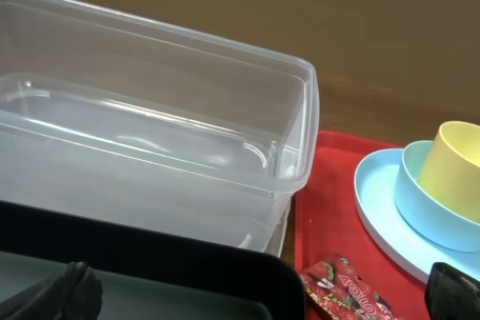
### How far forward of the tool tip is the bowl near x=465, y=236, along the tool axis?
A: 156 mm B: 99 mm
A

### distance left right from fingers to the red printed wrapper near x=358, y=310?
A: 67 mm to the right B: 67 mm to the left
A

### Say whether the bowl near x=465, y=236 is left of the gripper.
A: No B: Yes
A

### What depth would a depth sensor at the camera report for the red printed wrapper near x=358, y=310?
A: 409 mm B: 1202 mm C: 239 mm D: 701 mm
C

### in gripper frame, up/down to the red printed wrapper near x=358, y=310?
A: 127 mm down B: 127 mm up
A

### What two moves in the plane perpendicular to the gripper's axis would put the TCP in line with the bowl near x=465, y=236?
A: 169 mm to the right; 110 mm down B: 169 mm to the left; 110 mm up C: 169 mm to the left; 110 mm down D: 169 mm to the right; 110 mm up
A

